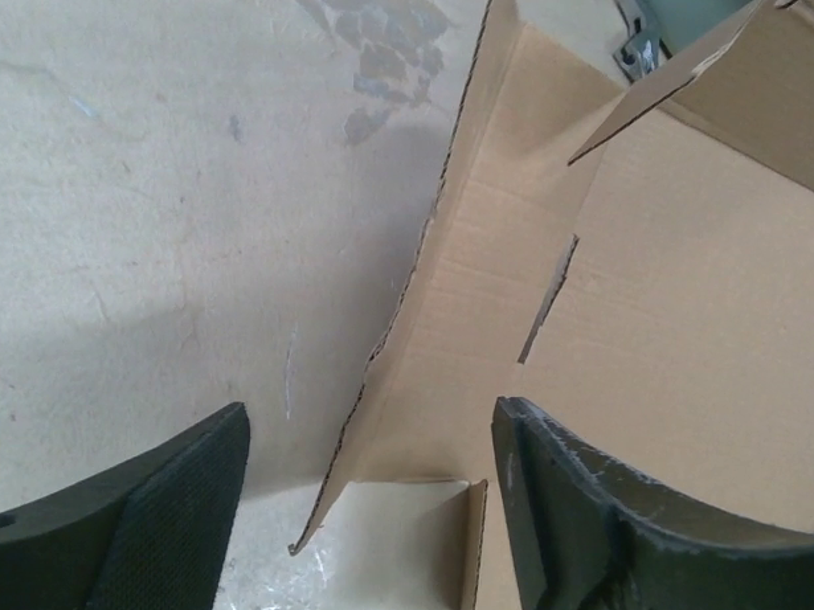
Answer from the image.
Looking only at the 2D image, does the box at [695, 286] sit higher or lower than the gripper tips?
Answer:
higher
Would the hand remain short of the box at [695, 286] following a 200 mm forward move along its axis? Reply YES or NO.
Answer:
NO
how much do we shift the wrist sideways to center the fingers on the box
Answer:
140 mm to the right
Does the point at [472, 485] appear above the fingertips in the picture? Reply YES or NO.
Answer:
NO
